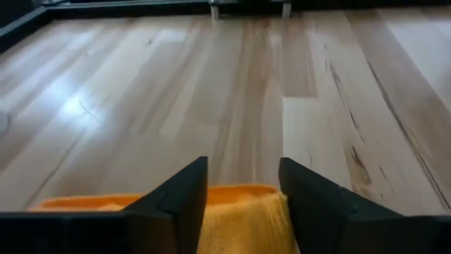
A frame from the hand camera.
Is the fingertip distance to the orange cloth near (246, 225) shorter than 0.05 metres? Yep
